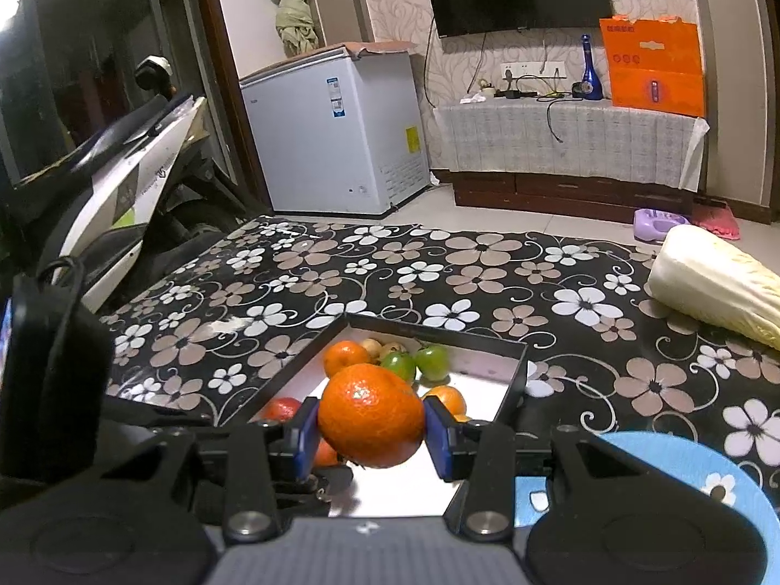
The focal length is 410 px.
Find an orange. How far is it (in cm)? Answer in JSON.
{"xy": [370, 416], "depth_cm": 12.0}
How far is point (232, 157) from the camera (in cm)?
223.0
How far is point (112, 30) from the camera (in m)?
1.600
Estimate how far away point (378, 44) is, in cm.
163.6
